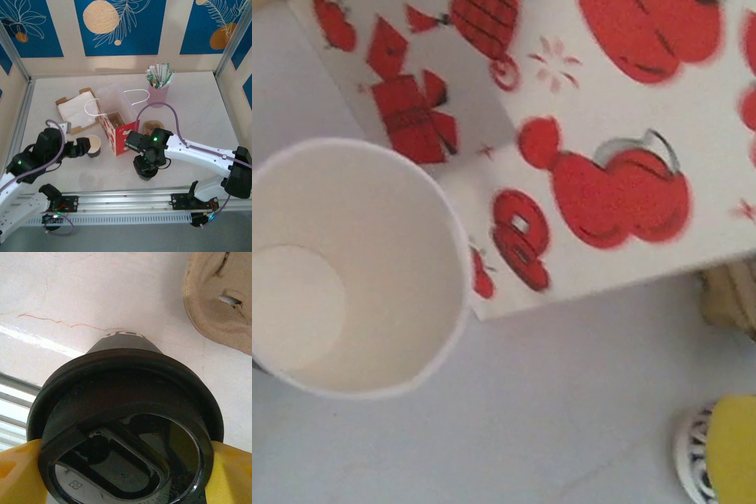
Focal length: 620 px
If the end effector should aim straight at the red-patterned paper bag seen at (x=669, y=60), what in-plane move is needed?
7.5 centimeters right and 2.9 centimeters up
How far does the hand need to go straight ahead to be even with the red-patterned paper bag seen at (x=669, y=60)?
12.0 centimeters
